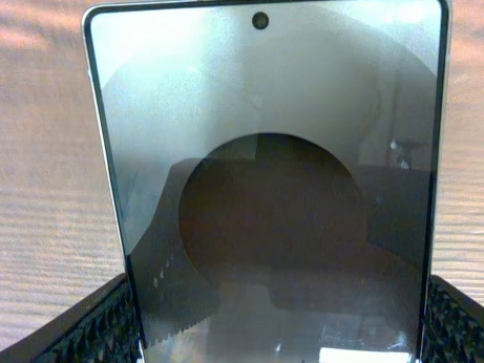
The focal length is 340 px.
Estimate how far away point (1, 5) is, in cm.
15.6
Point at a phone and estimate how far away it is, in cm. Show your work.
Position in the image: (269, 91)
Edges: (109, 180), (435, 174)
Size in the image = √((435 − 109)² + (180 − 174)²) = 326 px
Physical size ≈ 8.0 cm
Depth = focal length × physical size / size in the image = 340 × 8.0 / 326 = 8.3 cm
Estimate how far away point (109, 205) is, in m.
0.162
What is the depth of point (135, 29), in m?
0.075
